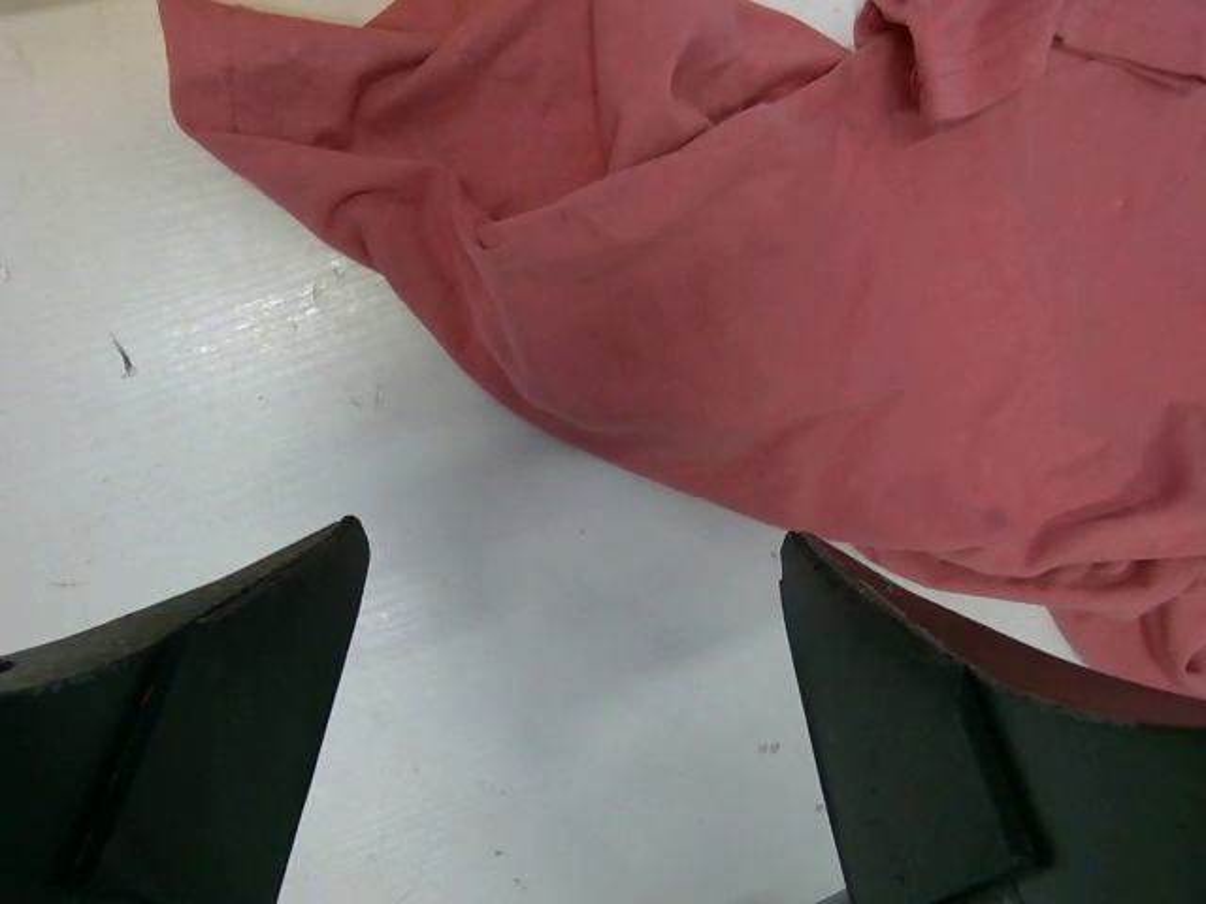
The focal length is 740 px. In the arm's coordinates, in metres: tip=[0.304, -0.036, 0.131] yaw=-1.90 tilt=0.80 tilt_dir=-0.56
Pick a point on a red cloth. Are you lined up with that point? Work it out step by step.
Red cloth: at (873, 296)
Going straight down, the gripper lands at: (511, 470)
Error right in the picture ≈ 0.132 m
Error up in the picture ≈ 0.064 m
Picture right, in the arm's axes = (cos(yaw), sin(yaw)) = (cos(-1.90), sin(-1.90)) = (-0.323, -0.946)
Picture up, in the arm's axes = (-sin(yaw), cos(yaw)) = (0.946, -0.323)
Move = error right × picture right + error up × picture up = 0.132 × (-0.323, -0.946) + 0.064 × (0.946, -0.323) = (0.018, -0.146) m
New position = tip + move = (0.304, -0.036) + (0.018, -0.146) = (0.322, -0.182) m
Distance to move = √(0.018² + (-0.146)²) = 0.147 m
Lined up (within 0.02 m)? 0.147 ≥ 0.02, so no
